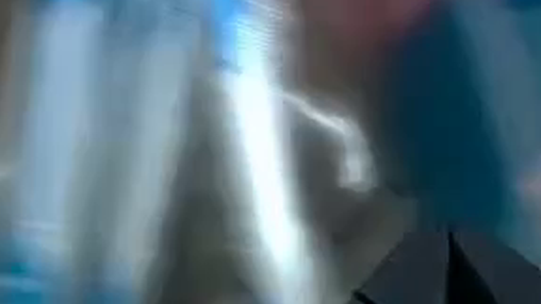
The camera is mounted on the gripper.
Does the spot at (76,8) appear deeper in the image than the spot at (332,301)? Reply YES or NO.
NO

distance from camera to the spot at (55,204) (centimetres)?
13.3

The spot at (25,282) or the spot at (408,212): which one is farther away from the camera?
spot at (408,212)

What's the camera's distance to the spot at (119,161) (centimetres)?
14.1

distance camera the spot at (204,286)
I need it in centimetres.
19.2

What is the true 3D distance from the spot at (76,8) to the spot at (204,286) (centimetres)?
9.1

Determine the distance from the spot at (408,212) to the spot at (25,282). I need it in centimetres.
12.3

